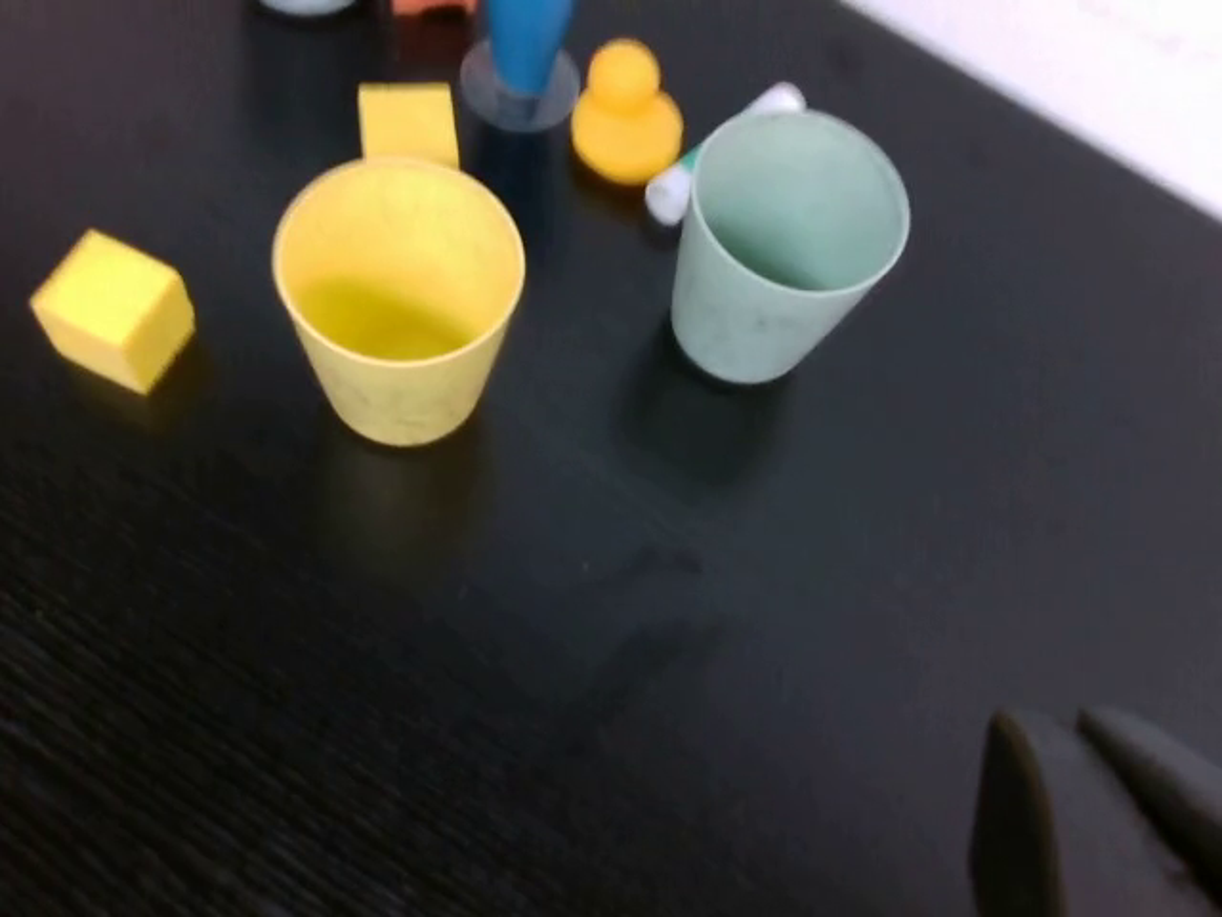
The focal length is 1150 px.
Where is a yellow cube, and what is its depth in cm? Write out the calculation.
Position in the image: (111, 306)
Edge pixels: (50, 279), (184, 345)
Size in pixels = √((184 − 50)² + (345 − 279)²) = 149 px
True size ≈ 5.2 cm
Distance from the camera = focal length × true size ÷ size in pixels = 1150 × 5.2 ÷ 149 = 40.1 cm
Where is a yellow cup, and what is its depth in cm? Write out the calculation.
Position in the image: (396, 253)
Edge pixels: (348, 164), (471, 410)
Size in pixels = √((471 − 348)² + (410 − 164)²) = 275 px
True size ≈ 10.0 cm
Distance from the camera = focal length × true size ÷ size in pixels = 1150 × 10.0 ÷ 275 = 41.8 cm
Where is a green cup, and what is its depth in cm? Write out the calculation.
Position in the image: (795, 224)
Edge pixels: (765, 381), (819, 113)
Size in pixels = √((819 − 765)² + (381 − 113)²) = 273 px
True size ≈ 10.5 cm
Distance from the camera = focal length × true size ÷ size in pixels = 1150 × 10.5 ÷ 273 = 44.2 cm
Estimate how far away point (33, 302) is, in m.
0.401
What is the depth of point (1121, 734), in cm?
10.5
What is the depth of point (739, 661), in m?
0.429
